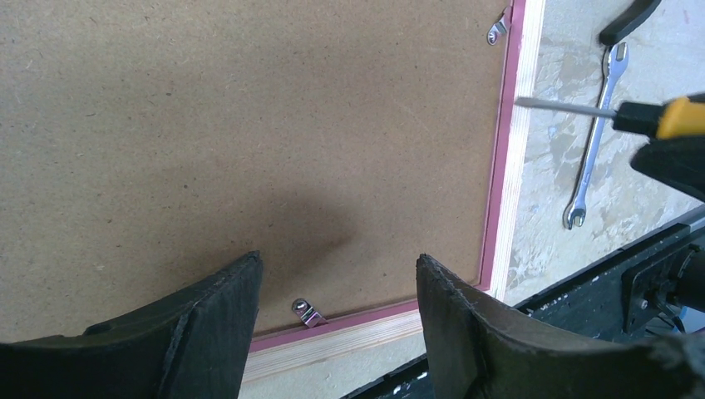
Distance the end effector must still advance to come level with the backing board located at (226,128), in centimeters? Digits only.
3
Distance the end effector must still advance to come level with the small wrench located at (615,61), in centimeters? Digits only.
16
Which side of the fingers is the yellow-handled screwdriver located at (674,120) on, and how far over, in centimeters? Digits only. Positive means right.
+12
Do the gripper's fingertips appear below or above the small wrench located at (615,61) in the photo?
below
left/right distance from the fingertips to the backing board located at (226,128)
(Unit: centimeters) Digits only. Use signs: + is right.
-4
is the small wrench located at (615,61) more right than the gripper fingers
yes
